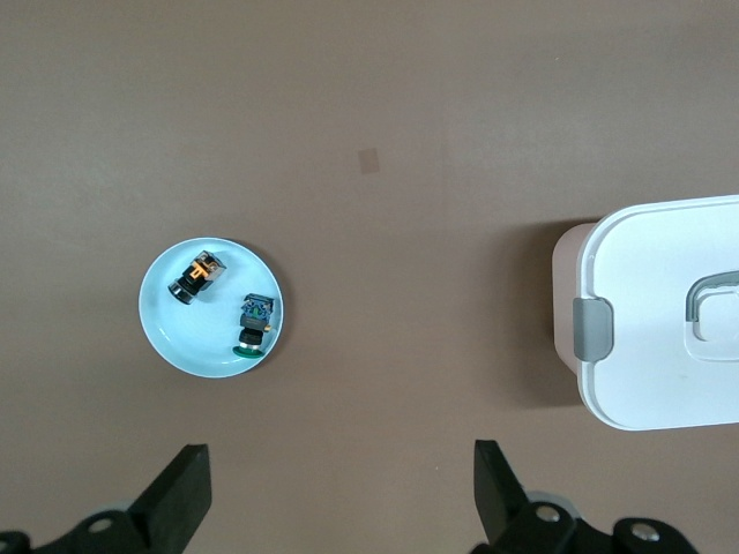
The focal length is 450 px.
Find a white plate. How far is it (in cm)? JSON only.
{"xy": [196, 335], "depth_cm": 59.4}
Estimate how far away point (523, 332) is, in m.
0.601
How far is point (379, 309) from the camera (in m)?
0.594
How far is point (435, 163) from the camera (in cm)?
56.7
